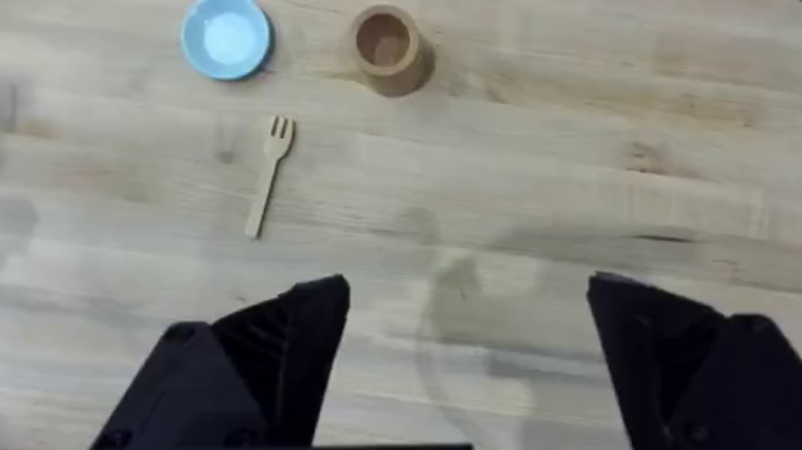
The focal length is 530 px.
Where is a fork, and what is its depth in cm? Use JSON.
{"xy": [277, 144], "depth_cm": 48.5}
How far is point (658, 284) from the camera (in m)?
0.487
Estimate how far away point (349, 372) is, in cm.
48.6
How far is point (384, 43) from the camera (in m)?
0.466
